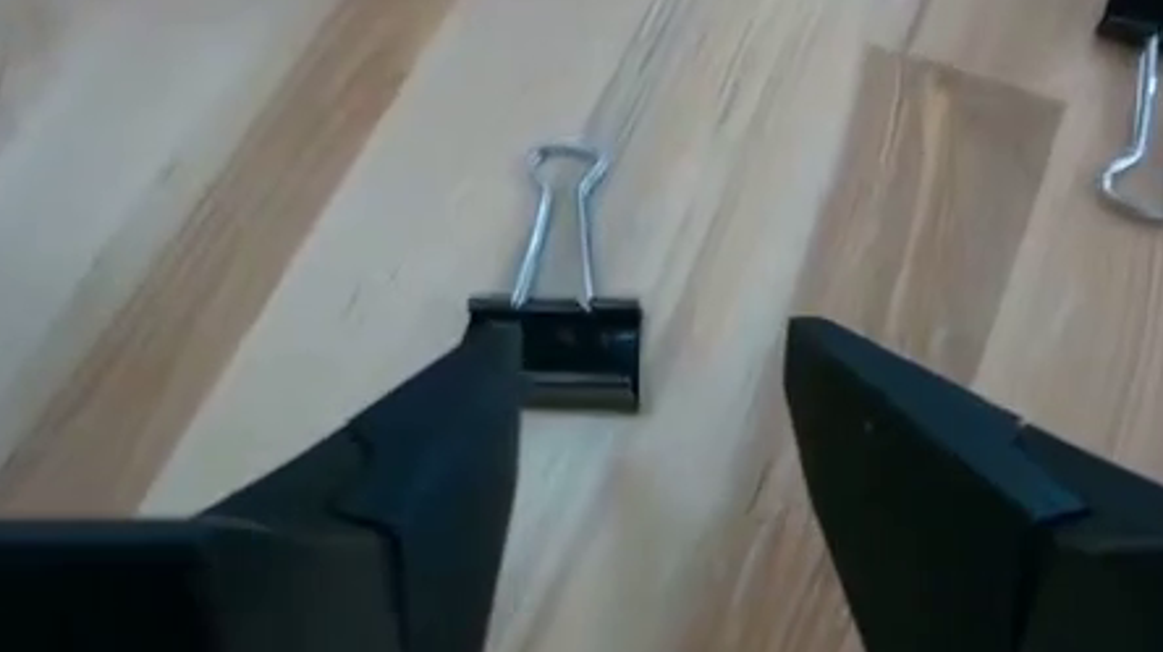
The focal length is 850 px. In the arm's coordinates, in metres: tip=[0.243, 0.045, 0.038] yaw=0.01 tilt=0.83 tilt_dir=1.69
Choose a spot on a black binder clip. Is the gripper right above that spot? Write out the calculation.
Black binder clip: pixel (577, 341)
Spot straight below the gripper: (672, 443)
Error right in the image ≈ -0.017 m
Error up in the image ≈ 0.018 m
Image right, in the arm's axes = (cos(yaw), sin(yaw)) = (cos(0.01), sin(0.01)) = (1.000, 0.010)
Image up, in the arm's axes = (-sin(yaw), cos(yaw)) = (-0.010, 1.000)
Move = error right × image right + error up × image up = -0.017 × (1.000, 0.010) + 0.018 × (-0.010, 1.000) = (-0.017, 0.018) m
New position = tip + move = (0.243, 0.045) + (-0.017, 0.018) = (0.226, 0.063) m
Distance to move = √((-0.017)² + 0.018²) = 0.025 m
Lined up (within 0.02 m)? 0.025 ≥ 0.02, so no
